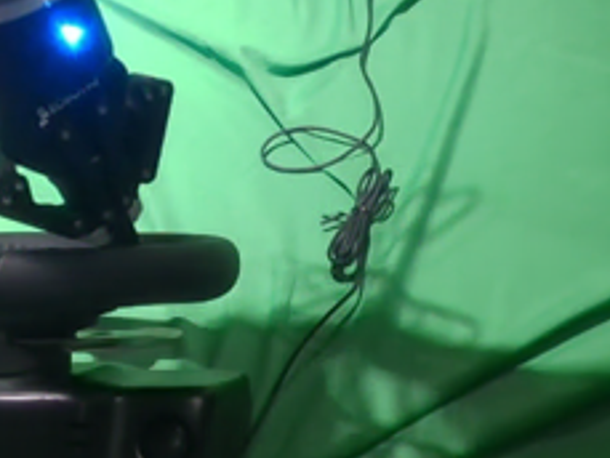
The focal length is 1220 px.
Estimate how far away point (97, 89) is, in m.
0.642
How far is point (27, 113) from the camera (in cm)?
61.2
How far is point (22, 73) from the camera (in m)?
0.586
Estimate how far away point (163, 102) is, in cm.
67.7
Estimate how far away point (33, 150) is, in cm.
62.0
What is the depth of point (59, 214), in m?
0.640
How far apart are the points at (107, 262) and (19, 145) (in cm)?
9.5
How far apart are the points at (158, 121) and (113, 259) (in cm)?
8.1
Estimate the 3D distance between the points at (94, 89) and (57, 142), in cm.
3.8
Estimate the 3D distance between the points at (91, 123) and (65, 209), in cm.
5.1
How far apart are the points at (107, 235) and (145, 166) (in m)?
0.043
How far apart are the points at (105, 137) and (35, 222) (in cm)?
5.7
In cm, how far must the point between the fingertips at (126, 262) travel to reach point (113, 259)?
1.8
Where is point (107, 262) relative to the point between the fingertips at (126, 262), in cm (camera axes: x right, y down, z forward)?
-0.6, -0.1, -2.0
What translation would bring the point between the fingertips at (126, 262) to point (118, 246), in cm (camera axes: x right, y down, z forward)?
0.0, -1.0, -2.2
